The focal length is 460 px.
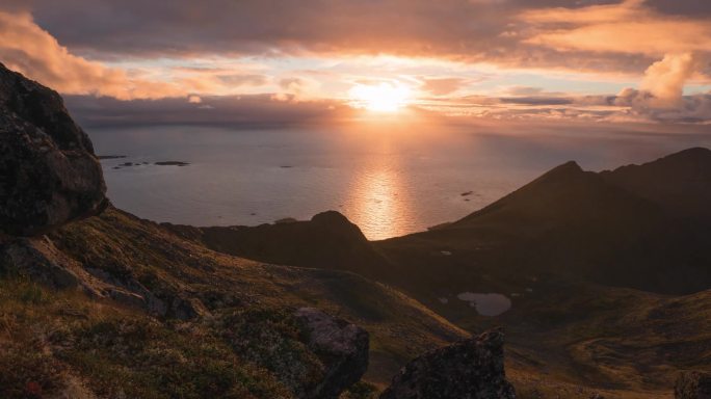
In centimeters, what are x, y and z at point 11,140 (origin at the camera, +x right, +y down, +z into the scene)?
(-1758, -301, 2339)

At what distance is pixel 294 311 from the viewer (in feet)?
77.3

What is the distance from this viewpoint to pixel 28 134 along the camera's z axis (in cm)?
2434

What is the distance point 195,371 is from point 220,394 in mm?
1384

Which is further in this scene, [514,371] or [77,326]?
[514,371]

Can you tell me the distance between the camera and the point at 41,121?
89.9ft

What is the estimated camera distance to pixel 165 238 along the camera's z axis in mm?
75375

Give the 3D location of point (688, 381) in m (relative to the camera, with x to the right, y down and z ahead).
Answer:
(23.17, 12.69, 31.80)

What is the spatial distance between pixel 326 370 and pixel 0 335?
476 inches

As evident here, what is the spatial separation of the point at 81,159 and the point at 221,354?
55.7ft

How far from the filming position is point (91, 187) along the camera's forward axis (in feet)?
91.8

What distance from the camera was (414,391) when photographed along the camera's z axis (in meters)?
20.1

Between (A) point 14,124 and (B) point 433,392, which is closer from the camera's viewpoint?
(B) point 433,392

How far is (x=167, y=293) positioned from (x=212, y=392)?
633 inches

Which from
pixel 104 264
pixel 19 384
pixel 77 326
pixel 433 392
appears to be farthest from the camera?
pixel 104 264

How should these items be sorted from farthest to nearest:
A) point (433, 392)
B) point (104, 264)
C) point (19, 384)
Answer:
point (104, 264)
point (433, 392)
point (19, 384)

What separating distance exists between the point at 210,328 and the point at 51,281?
28.4 feet

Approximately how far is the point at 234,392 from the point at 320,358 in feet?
19.5

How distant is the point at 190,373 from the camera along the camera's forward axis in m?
15.9

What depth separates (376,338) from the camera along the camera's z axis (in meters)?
59.7

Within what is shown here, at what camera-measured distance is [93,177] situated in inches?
1111

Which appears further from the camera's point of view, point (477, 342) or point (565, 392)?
point (565, 392)

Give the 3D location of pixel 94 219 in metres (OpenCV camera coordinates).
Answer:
(-33.13, 2.57, 57.94)
